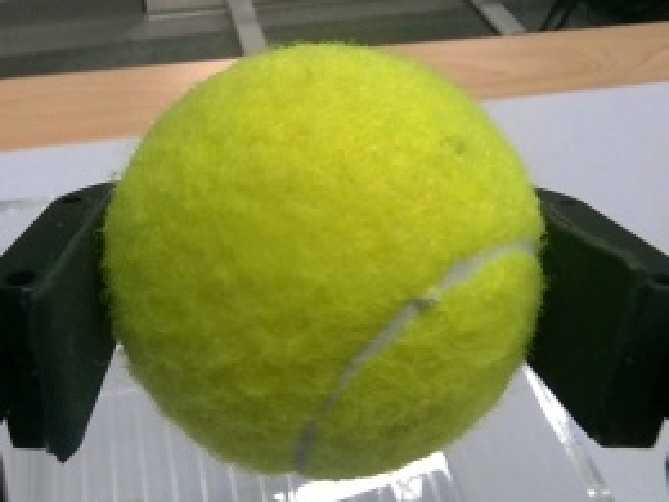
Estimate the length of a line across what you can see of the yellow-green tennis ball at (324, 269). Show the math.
Real size: about 5.2 cm
Endpoints: (324, 45), (324, 474)
Size in the image = 474 - 45 = 429 px
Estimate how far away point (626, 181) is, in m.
0.32
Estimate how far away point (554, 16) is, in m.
1.79
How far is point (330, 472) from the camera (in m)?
0.07
